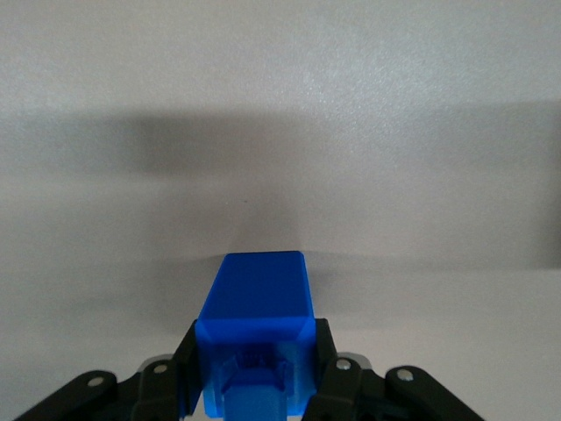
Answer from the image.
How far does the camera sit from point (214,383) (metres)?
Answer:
approx. 0.124m
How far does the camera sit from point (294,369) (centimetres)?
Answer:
approx. 12.4cm
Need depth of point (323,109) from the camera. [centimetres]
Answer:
approx. 17.6cm
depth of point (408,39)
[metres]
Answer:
approx. 0.168m
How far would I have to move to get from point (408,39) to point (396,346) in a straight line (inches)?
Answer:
approx. 7.0in
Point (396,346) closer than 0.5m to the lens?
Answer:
yes
